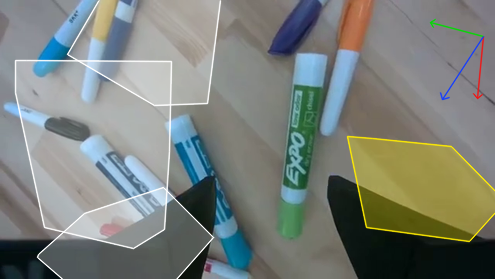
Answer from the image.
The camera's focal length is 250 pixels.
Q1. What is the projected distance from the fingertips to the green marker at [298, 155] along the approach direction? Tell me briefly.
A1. Looks like 4.3 cm.

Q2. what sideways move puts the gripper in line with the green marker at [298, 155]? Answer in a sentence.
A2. It's 1.9 cm right.

